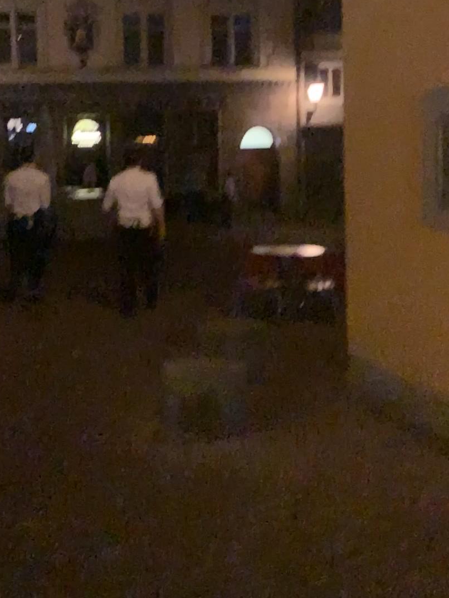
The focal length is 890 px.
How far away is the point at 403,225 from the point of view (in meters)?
4.81

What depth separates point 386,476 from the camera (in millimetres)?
4317

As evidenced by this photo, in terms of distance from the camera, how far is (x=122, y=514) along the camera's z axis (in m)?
4.06

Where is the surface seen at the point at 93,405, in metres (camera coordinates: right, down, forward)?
(-0.73, 0.59, 5.08)

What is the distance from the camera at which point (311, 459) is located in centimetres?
454

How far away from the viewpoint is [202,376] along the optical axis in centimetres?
504

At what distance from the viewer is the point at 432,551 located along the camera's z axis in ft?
11.8

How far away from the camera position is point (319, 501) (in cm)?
413

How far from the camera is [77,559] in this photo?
141 inches

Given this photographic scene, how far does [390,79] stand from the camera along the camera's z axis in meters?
4.73
